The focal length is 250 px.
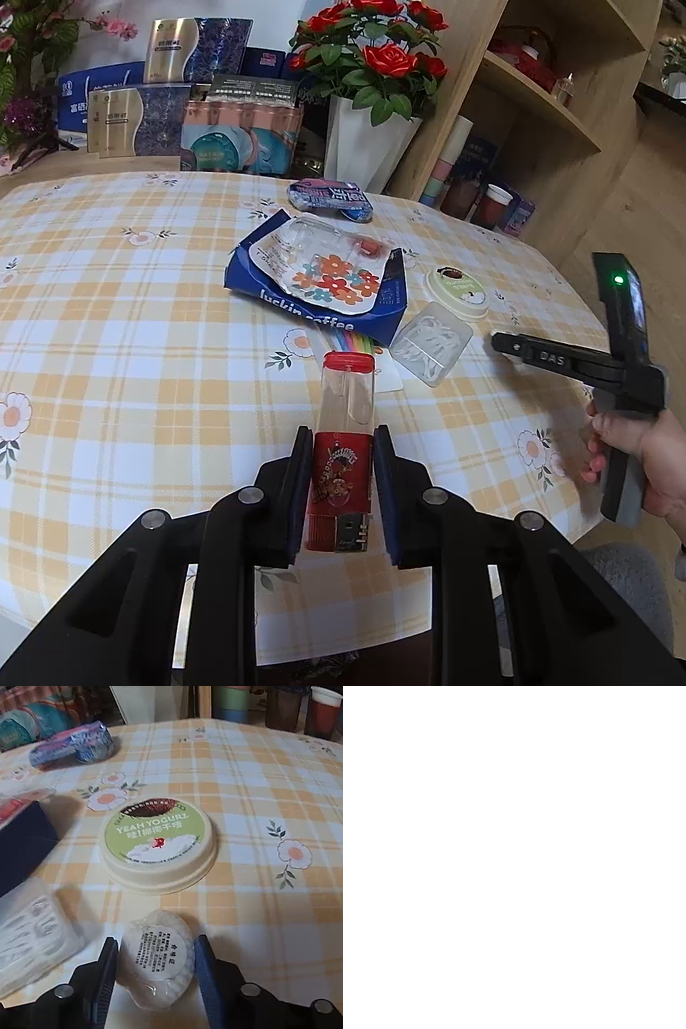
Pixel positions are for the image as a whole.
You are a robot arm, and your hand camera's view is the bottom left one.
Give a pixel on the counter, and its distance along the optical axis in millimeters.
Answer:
(339, 886), 161 millimeters

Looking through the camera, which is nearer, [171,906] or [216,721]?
[171,906]

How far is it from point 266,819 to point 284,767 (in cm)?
11.6

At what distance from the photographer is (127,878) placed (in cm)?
16.1

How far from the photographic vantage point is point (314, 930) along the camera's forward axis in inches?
5.52

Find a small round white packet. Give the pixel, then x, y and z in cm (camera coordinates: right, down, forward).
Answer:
(158, 961), at (-0.6, 4.8, 10.8)

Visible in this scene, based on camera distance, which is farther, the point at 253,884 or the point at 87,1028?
the point at 253,884

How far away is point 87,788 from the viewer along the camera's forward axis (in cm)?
25.4

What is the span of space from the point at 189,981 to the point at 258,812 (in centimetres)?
16.1

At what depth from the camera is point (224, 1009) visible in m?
0.068

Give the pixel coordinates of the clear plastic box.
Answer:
(26, 943)

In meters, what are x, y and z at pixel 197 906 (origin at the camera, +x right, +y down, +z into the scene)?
(0.017, 0.031, 0.157)

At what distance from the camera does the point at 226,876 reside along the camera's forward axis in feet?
0.560

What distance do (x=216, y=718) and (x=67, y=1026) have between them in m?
0.466

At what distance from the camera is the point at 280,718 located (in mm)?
403

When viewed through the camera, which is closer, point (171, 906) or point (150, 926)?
point (150, 926)

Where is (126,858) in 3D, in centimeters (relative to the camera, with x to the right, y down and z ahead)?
(-2.9, 0.0, 16.2)

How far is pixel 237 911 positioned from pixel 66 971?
11.3 centimetres

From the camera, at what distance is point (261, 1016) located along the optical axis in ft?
0.202

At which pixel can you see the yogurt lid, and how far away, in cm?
(160, 850), 16.4 cm

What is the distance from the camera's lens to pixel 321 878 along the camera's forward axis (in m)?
0.166
